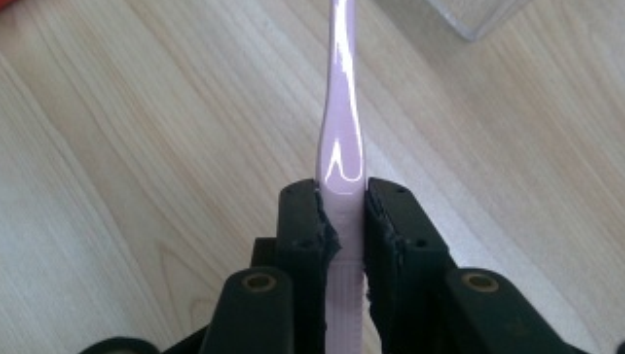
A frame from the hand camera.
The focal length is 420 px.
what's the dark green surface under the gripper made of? the surface isn't dark green, it's a pale wood-grain one.
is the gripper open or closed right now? it's closed on a slim handle held between its jaws.
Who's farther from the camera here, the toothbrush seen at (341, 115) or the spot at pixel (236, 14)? The spot at pixel (236, 14) sits farther back.
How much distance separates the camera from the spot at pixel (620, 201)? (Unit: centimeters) About 19.9cm.
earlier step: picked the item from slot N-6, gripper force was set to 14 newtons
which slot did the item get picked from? slot N-6
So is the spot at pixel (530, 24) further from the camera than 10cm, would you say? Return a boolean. true
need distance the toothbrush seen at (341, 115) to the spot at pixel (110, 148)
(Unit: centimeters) approx 14.9cm
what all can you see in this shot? there's a black gripper, a shiny light pink handle, a pale wood-grain surface, a greyish corner of something at the top right and a bit of something red-orange at the top left.
